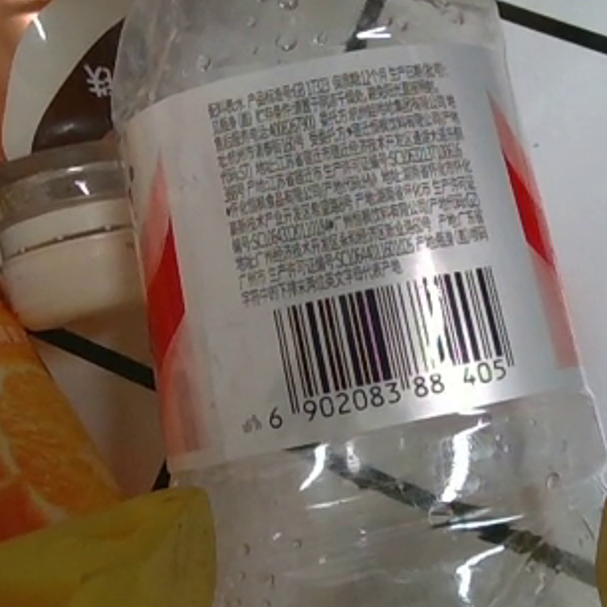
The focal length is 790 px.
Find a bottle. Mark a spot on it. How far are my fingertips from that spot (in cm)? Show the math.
Where the fingertips would meet: at (406, 530), depth ≈ 9.4 cm
Bottle: at (379, 407), depth ≈ 9.3 cm
Forward = object depth - fingertip depth = 9.3 - 9.4 = -0.1 cm
Right of the fingertips ≈ -0.3 cm
Down from the fingertips ≈ -1.5 cm
Distance = sqrt(forward^2 + right^2 + down^2) = sqrt((-0.1)^2 + (-0.3)^2 + (-1.5)^2) = 1.5 cm
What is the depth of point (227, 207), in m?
0.100
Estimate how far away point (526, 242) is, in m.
0.102
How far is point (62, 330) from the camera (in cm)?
16.3
